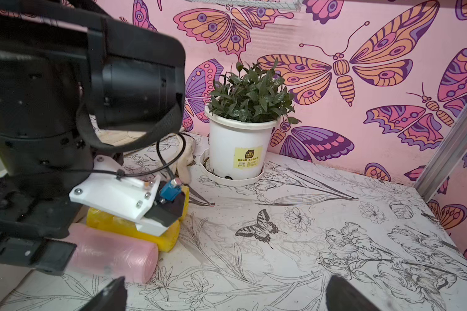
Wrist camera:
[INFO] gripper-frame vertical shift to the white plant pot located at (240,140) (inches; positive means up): -2
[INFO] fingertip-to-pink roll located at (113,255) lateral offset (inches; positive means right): -6
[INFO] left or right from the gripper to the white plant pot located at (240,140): right
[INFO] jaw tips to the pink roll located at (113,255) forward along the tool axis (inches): 5
